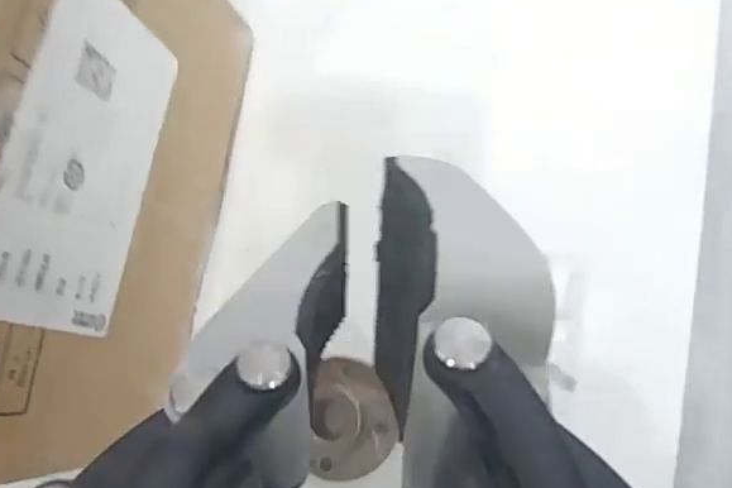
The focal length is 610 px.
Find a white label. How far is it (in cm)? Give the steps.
Position in the image: (51, 243)
Endpoints: (27, 323), (120, 0)
Span in the image = sqrt((120 - 27)**2 + (323 - 0)**2) = 336 px
Real span ~ 13.0 cm
Distance from the camera = focal length * real span / span in the image = 610 * 13.0 / 336 = 23.6 cm
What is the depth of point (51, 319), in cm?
22.7
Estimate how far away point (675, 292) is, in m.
0.265
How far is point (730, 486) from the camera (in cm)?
74.4
